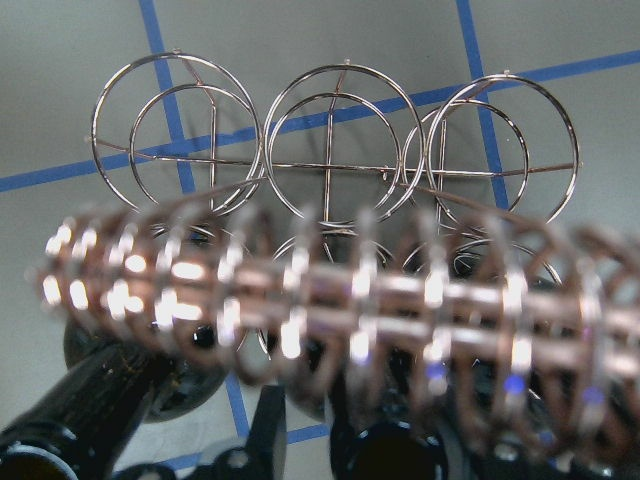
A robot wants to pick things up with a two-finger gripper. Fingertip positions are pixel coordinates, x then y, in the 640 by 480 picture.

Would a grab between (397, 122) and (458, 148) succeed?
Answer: No

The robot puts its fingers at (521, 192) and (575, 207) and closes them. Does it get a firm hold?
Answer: No

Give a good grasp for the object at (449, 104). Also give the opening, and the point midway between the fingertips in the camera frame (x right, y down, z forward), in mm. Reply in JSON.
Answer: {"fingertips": [[521, 105], [537, 70]], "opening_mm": 30, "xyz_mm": [157, -115, 356]}

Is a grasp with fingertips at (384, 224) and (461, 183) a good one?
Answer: No

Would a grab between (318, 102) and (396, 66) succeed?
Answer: No

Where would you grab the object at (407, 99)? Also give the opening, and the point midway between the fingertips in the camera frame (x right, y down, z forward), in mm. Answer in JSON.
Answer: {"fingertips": [[389, 132], [429, 210]], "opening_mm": 65, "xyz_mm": [62, -48, 340]}

